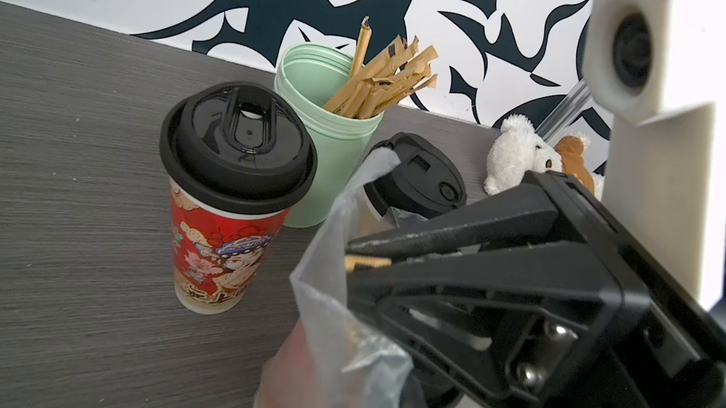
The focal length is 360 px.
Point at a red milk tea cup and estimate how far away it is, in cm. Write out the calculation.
Position in the image: (237, 148)
Endpoints: (171, 203), (308, 188)
Size in the image = √((308 − 171)² + (203 − 188)²) = 138 px
Physical size ≈ 7.9 cm
Distance = focal length × physical size / size in the image = 360 × 7.9 / 138 = 20.6 cm
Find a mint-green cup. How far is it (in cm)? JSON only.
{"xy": [312, 69], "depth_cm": 37.2}
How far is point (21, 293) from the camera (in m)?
0.26
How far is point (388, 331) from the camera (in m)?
0.12
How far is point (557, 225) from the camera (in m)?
0.13
